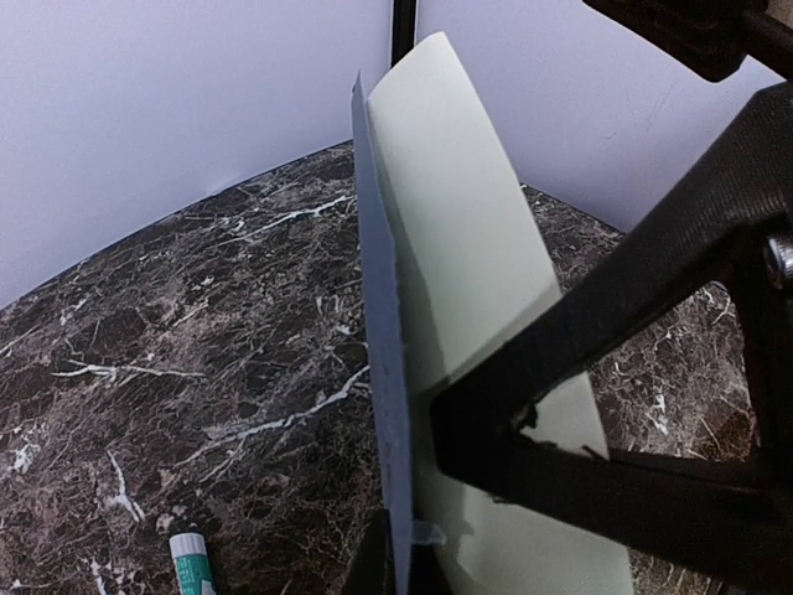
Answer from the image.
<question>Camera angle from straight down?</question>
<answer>47°.</answer>
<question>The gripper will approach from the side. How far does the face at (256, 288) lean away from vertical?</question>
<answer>90°.</answer>
